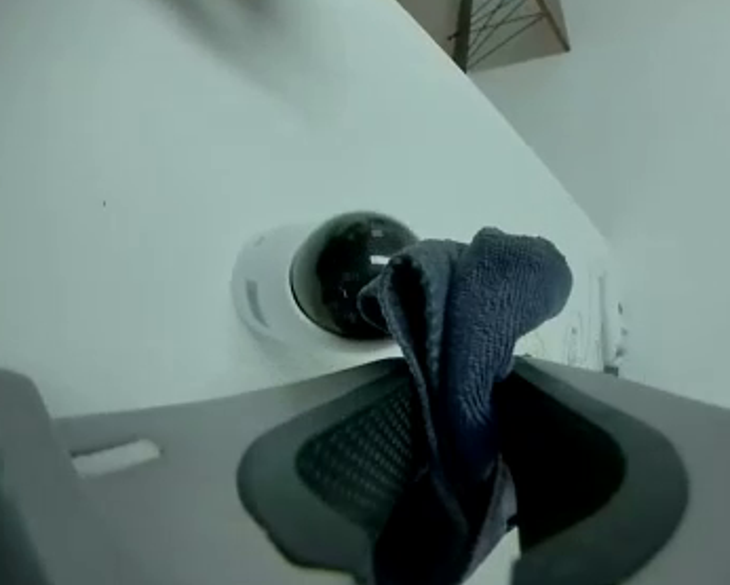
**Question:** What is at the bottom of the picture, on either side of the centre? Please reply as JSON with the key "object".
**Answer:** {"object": "gripper fingers"}

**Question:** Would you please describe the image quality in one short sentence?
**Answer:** The image is somewhat soft and blurry, with a cool greenish tint.

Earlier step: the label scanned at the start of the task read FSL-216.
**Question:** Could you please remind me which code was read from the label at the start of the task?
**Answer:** FSL-216

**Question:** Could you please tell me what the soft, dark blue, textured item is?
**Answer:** A folded cloth

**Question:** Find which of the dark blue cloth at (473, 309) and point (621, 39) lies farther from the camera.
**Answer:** Point (621, 39) is more distant.

